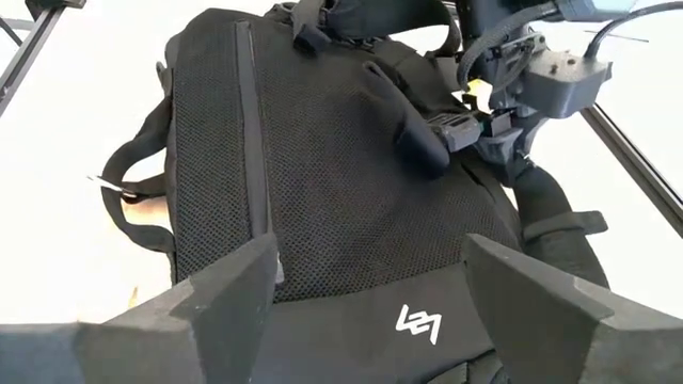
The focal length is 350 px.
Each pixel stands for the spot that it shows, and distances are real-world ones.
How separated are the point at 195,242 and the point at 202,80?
0.14 meters

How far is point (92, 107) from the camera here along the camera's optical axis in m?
0.34

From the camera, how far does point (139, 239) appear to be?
26.9 cm

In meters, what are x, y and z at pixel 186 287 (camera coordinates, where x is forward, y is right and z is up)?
(0.069, -0.031, -0.019)

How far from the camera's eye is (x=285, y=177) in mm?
226

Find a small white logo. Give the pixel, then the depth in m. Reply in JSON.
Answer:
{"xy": [419, 322], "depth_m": 0.194}

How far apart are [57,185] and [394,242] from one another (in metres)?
0.28

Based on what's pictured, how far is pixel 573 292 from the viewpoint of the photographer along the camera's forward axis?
6.7 cm

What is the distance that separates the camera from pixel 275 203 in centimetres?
21.4

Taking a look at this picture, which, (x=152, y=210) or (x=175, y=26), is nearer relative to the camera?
(x=152, y=210)

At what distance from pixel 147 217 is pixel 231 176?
11.7 cm

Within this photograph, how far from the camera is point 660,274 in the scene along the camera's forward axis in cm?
37.4

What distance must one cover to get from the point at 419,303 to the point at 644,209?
1.346ft

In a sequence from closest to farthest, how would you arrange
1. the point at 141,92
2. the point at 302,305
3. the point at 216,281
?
1. the point at 216,281
2. the point at 302,305
3. the point at 141,92

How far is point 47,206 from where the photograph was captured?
10.75 inches

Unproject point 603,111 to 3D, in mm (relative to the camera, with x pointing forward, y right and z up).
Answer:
(531, 410, 126)

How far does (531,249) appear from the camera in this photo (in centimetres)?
25.5

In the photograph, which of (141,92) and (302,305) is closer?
(302,305)
